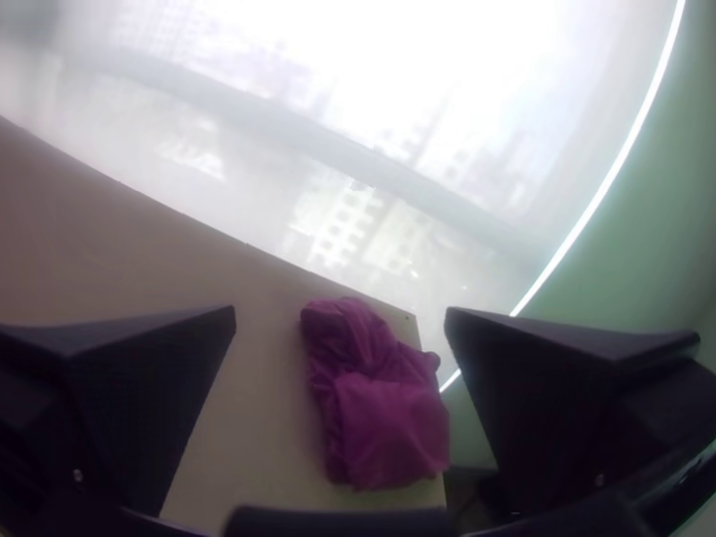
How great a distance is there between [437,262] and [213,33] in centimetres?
67.8

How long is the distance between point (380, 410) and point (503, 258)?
0.535m

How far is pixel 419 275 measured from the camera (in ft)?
2.520

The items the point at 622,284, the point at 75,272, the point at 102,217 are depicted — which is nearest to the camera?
the point at 75,272

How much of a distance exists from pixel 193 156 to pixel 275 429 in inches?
22.85

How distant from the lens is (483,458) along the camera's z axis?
1.219 m

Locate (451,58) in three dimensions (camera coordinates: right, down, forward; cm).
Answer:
(17.7, -37.6, 51.9)

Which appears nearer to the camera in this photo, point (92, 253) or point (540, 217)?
point (92, 253)

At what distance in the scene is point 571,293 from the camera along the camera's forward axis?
0.758 metres

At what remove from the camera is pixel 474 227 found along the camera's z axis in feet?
2.294

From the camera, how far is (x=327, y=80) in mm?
558

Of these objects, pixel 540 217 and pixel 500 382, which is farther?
pixel 540 217

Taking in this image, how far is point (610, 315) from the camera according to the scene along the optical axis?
2.613ft

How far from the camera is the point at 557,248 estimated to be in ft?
2.331

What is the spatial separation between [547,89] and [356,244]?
0.523 meters

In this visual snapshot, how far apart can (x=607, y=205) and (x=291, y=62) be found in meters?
0.753

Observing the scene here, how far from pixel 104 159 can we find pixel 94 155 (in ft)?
0.129

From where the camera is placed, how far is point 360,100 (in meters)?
0.578

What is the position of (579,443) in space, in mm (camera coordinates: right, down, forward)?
(42, 35, 49)

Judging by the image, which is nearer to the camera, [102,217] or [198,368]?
[198,368]

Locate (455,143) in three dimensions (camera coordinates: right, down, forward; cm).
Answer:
(19.2, -23.6, 60.9)

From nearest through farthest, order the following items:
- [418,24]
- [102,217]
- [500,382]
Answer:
1. [500,382]
2. [102,217]
3. [418,24]

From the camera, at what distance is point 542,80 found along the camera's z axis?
0.521m
